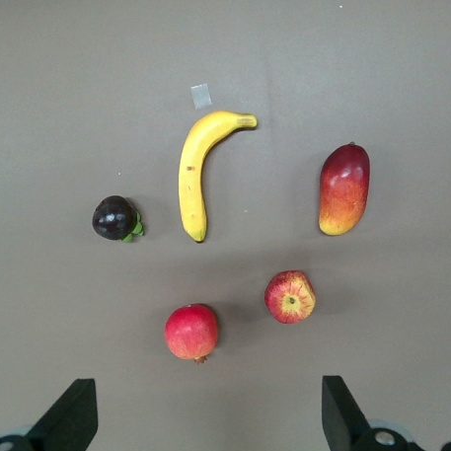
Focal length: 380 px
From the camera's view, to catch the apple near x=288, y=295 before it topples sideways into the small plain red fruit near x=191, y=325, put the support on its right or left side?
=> left
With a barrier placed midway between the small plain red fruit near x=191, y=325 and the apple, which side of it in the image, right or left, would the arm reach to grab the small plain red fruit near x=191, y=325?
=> left
